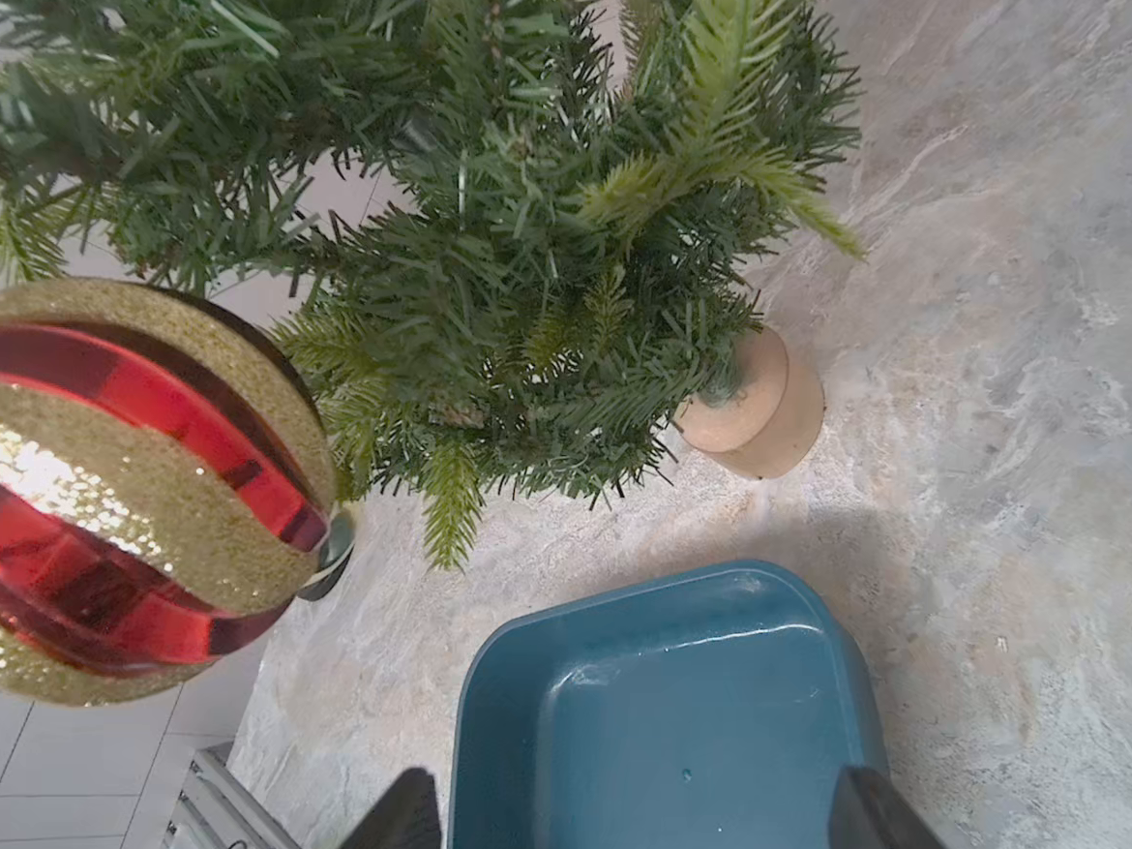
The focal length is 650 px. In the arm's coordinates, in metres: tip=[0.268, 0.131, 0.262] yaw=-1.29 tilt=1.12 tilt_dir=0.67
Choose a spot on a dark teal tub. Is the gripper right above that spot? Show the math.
Dark teal tub: pixel (670, 713)
Going straight down, the gripper lands at: (1013, 815)
Offset right in the picture ≈ -0.169 m
Offset up in the picture ≈ 0.049 m
Picture right, in the arm's axes = (cos(yaw), sin(yaw)) = (cos(-1.29), sin(-1.29)) = (0.277, -0.961)
Picture up, in the arm's axes = (-sin(yaw), cos(yaw)) = (0.961, 0.277)
Move = offset right × picture right + offset up × picture up = -0.169 × (0.277, -0.961) + 0.049 × (0.961, 0.277) = (0.000, 0.176) m
Target = tip + move = (0.268, 0.131) + (0.000, 0.176) = (0.268, 0.307) m
Distance to move = √(0.000² + 0.176²) = 0.176 m
Lined up (within 0.02 m)? 0.176 ≥ 0.02, so no
